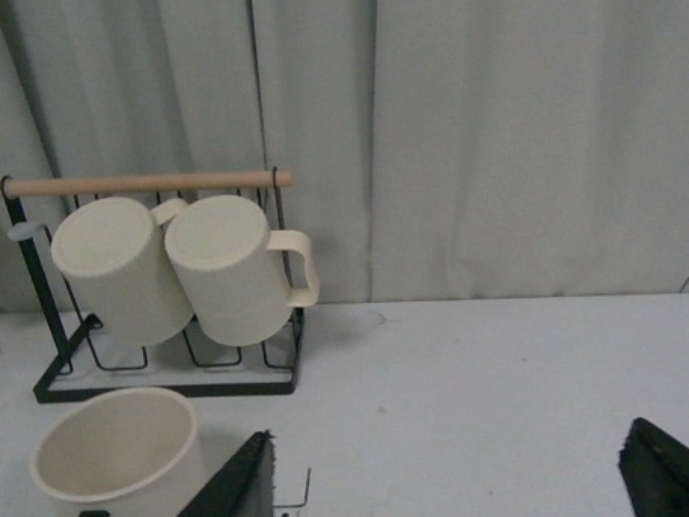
Query: How far is point (11, 305) from where the picture was taken?
Result: Estimated at 0.662 meters.
Query: How far is point (385, 410) from where the picture was taken?
Result: Estimated at 0.490 meters.
Query: How far is point (106, 32) from where the picture was taken?
Result: Estimated at 0.491 meters.
Query: How far is point (510, 256) from where the picture was taken?
Result: Estimated at 0.607 meters.
Query: How far is point (278, 424) from where the picture was taken?
Result: Estimated at 0.482 meters.
Query: How far is point (437, 507) from where the picture was taken?
Result: Estimated at 0.398 meters.
Query: So how far away from us is point (116, 291) in this picture?
Result: Depth: 0.437 meters.
